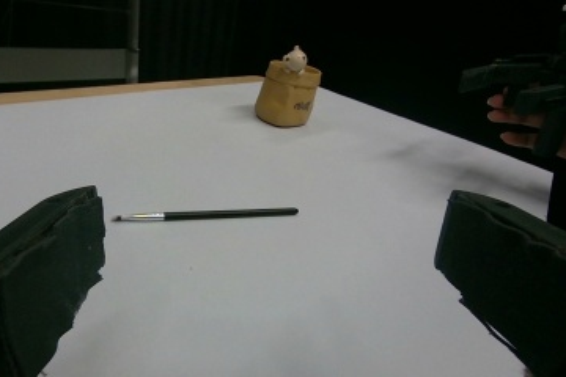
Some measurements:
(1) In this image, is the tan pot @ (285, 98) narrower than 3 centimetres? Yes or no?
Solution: no
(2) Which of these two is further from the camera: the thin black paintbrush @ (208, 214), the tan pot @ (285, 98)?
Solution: the tan pot
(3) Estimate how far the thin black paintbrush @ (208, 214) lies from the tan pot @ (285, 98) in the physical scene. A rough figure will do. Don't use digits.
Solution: twenty-six centimetres
